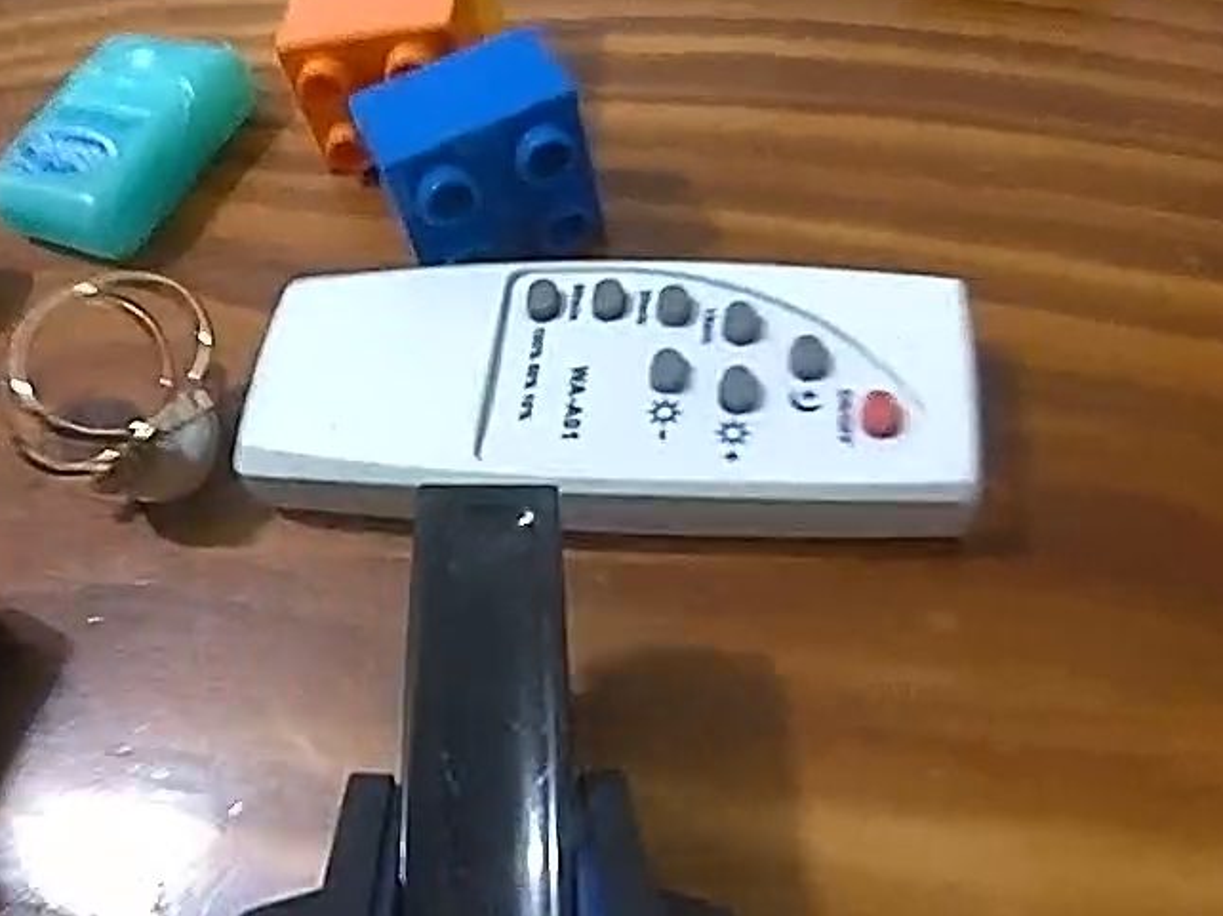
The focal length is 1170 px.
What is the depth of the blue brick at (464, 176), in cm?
17.7
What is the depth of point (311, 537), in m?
0.174
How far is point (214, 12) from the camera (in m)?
0.252
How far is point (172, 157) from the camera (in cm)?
20.9
